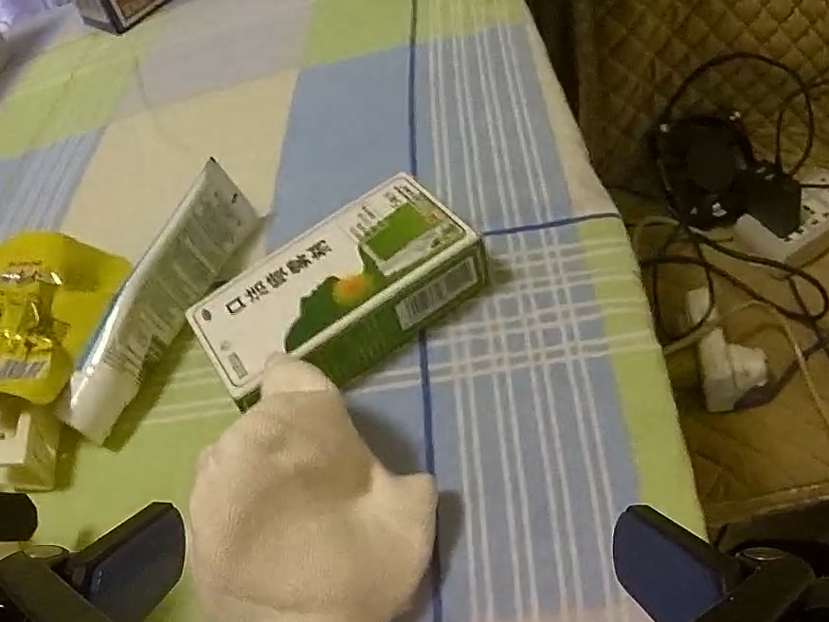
### Would pulling the white tube toward the yellow packet located at (45, 291) mean dragging it to the left in the image?
yes

### Which side of the yellow packet located at (45, 291), left or right, should a spoon go if it must sit between the yellow packet located at (45, 291) and the white tube in the picture?
right

